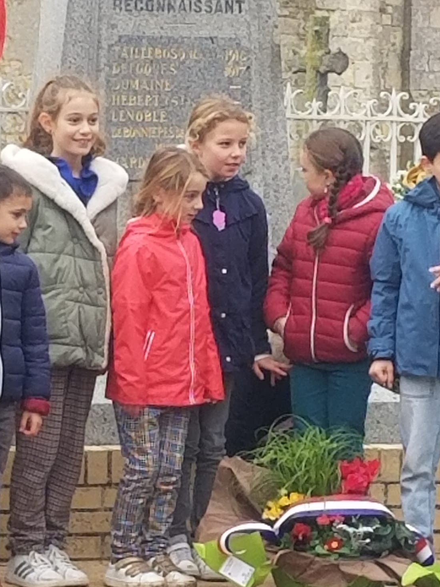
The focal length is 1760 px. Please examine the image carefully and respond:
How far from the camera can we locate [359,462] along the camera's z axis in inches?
232

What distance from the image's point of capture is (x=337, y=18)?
2643cm

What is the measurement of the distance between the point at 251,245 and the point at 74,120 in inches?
31.9

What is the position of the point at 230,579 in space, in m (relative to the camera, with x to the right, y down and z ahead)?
(0.03, 0.92, 5.69)

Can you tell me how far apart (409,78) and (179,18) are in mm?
19163

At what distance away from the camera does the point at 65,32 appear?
7.77 metres

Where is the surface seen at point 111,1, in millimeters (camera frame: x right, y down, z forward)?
(-479, -1291, 7801)

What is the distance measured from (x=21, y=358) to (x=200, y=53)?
2.65 metres

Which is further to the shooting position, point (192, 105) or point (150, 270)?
point (192, 105)

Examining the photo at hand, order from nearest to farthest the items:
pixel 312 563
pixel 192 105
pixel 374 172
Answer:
pixel 312 563 → pixel 192 105 → pixel 374 172

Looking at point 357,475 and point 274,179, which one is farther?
point 274,179

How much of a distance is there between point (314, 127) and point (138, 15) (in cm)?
412

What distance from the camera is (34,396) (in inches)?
224

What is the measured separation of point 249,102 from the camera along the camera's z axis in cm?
798

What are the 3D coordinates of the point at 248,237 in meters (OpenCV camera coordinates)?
(0.11, -0.20, 6.50)

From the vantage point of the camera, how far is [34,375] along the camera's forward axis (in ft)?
18.7

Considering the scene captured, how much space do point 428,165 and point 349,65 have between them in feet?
66.2

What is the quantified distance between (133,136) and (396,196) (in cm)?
157

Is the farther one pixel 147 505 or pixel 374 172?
pixel 374 172

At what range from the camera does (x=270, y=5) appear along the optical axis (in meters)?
8.04

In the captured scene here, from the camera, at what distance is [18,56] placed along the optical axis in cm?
2507

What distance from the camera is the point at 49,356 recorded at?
230 inches

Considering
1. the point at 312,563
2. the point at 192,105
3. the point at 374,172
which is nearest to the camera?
the point at 312,563
